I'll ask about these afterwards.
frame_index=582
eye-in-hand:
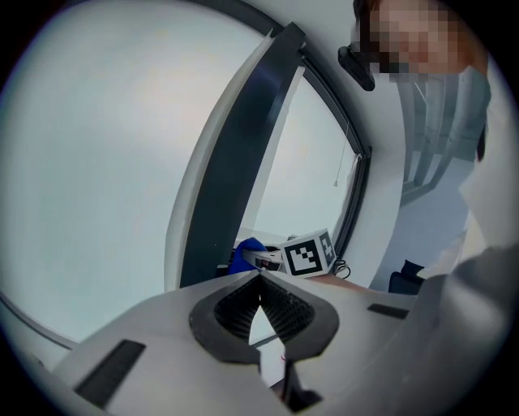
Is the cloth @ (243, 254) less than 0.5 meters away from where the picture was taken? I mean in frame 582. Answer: yes
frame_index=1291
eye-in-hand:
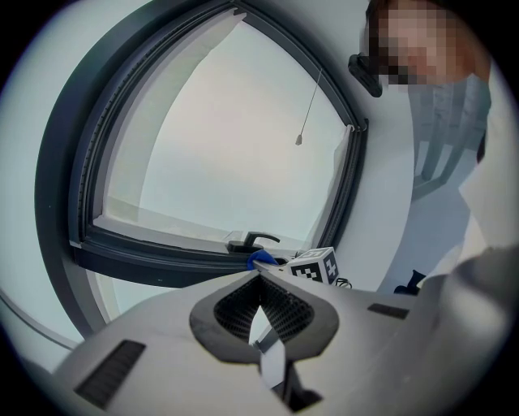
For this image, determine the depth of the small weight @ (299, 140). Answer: 0.288 meters
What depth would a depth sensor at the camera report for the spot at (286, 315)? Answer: 0.069 meters
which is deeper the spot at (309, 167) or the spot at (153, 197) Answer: the spot at (309, 167)
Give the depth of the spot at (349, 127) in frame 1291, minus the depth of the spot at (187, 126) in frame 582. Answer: 0.255 meters
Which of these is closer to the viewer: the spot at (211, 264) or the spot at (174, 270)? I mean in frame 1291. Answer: the spot at (174, 270)
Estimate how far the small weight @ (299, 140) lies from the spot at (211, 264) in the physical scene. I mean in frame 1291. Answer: 0.378 meters
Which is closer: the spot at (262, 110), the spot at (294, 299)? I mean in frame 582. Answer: the spot at (294, 299)
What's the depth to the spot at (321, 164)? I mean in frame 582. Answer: 0.531 meters
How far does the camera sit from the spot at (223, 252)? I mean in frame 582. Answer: 0.277 meters
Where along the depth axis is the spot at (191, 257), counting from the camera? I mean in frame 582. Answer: 0.212 meters
